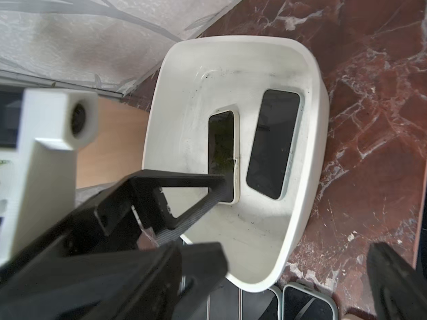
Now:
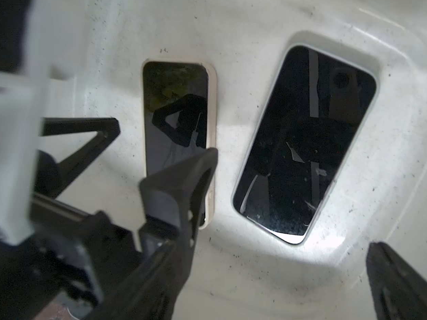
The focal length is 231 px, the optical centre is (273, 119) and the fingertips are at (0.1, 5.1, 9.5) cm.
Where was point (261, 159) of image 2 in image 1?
[256, 152]
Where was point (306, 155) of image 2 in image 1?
[276, 143]
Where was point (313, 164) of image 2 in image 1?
[279, 147]
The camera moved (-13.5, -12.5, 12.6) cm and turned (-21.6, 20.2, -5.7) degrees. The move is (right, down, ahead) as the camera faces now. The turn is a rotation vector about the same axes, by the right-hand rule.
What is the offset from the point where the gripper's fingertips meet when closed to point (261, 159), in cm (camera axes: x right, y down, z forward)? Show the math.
Match in image 1: (256, 152)
Lens distortion: small
Without the rotation = (256, 152) rotated by (21.6, -20.2, 5.7) degrees = (167, 55)
Parallax in y = 55 - 159 = -104 px
Pixels from centre = 55 - 119 = -64 px
Depth = (focal length * move down - pixels from centre * move ahead) / parallax = (231 * (-12.5) - (-64) * 12.6) / (-104) = (-2887.5 - (-806.4)) / (-104) = -2081.1 / (-104) = 20.0 cm
Right of the camera ~ -1.0 cm
Down from the camera ~ 3.3 cm
From the fingertips = (right, down, depth) - fingertips = (-1.0, 3.3, 20.0) - (0.1, 5.1, 9.5) = (-1.1, -1.8, 10.5) cm
If I closed now, would that point be between the fingertips? no
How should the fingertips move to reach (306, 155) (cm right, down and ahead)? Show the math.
Match in image 1: (276, 143)
Lens distortion: small
Without the rotation = (276, 143) rotated by (21.6, -20.2, 5.7) degrees = (191, 48)
Parallax in x = 191 - 306 = -115 px
Pixels from centre = 191 - 273 = -82 px
Depth = (focal length * move right - pixels from centre * move ahead) / parallax = (231 * (-13.5) - (-82) * 12.6) / (-115) = (-3118.5 - (-1033.2)) / (-115) = -2085.3 / (-115) = 18.1 cm
Right of the camera = (x - centre x) * depth / focal length = (306 - 273) * 18.1 / 231 = 2.6 cm
Down from the camera = (y - centre y) * depth / focal length = (155 - 119) * 18.1 / 231 = 2.8 cm
From the fingertips = (right, down, depth) - fingertips = (2.6, 2.8, 18.1) - (0.1, 5.1, 9.5) = (2.5, -2.3, 8.6) cm
If I closed now, would that point be between the fingertips? no
